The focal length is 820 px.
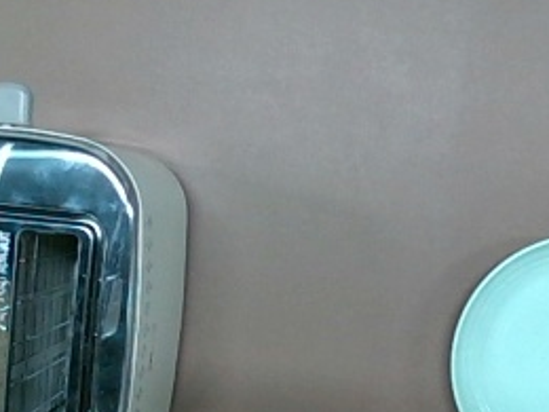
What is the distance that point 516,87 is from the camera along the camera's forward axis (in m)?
0.63

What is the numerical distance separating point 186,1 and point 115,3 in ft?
0.19

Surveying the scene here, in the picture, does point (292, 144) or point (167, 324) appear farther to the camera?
point (292, 144)

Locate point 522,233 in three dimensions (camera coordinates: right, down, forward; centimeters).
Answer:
(19.3, 2.2, 63.3)

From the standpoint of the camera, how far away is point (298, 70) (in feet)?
2.11

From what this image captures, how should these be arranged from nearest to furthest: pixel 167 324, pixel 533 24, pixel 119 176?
pixel 119 176 → pixel 167 324 → pixel 533 24

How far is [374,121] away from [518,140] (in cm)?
11.2

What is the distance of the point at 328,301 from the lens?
0.64m

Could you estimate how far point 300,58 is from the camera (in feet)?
2.11

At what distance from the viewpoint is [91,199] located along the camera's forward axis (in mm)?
467

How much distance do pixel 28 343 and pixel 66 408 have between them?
5.0 centimetres

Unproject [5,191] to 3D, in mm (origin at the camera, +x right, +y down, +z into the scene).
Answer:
(-153, -8, 468)

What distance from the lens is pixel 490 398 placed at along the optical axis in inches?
24.74

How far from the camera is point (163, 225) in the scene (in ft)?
1.78

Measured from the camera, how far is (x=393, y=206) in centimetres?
63.9

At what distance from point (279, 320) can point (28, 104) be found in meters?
0.25

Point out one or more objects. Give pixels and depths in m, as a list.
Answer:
- toaster (146, 345): 0.504 m

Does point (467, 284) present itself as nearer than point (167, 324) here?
No
